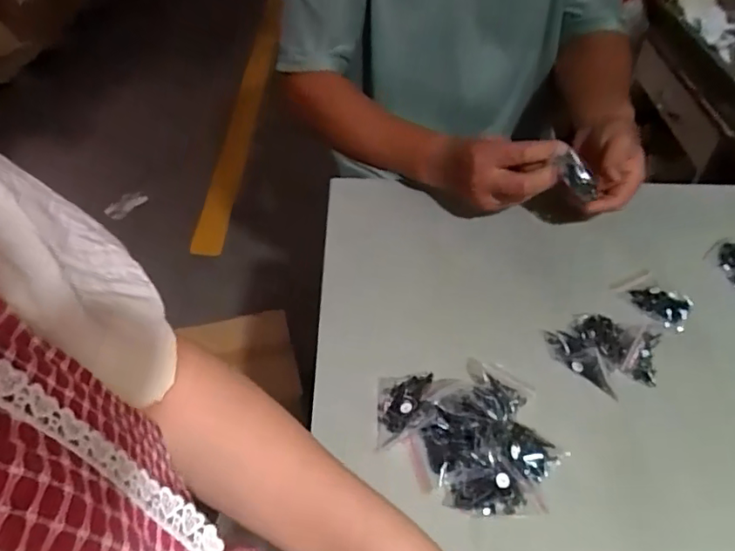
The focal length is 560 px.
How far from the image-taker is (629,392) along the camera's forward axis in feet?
1.750

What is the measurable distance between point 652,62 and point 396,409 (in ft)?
3.225

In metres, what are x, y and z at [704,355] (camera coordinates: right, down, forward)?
(0.333, 0.079, 0.558)

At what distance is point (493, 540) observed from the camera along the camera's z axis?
1.482 feet

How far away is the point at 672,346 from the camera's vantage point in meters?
0.560

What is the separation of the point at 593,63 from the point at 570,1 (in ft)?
0.310

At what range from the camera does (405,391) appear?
20.04 inches

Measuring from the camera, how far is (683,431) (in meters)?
0.510

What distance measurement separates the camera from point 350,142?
0.841 metres

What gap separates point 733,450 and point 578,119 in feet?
1.833

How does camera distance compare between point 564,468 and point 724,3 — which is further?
point 724,3

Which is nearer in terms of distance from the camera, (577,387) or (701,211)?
(577,387)

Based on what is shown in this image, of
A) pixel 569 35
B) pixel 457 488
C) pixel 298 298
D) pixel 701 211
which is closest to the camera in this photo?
pixel 457 488

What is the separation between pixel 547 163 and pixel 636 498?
330 mm

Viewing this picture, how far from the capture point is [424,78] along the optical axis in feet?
3.521

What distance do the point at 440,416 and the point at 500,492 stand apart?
0.253ft

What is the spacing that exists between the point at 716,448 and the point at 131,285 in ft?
1.639

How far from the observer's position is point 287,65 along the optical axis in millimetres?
791

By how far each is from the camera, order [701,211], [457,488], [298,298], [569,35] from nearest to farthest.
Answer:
[457,488] < [701,211] < [569,35] < [298,298]

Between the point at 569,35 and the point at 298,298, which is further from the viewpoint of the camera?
the point at 298,298

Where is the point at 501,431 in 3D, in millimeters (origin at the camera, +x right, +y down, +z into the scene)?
(117, 136, 494)

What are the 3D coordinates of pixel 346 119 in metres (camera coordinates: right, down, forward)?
(-0.030, -0.219, 0.793)

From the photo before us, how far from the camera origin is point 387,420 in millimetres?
505
